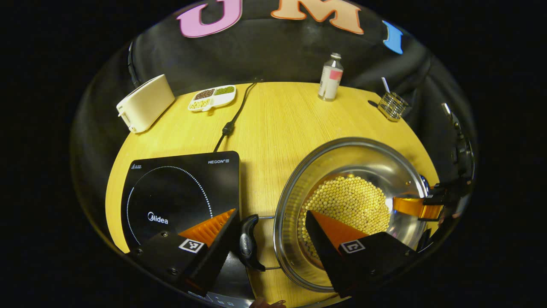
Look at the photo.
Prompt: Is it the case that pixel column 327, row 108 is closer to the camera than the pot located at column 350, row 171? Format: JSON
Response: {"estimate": false}

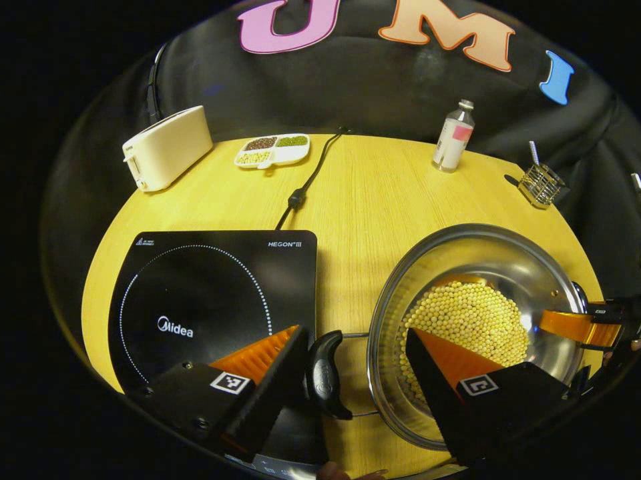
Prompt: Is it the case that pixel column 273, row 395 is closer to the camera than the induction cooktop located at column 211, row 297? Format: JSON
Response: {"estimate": true}

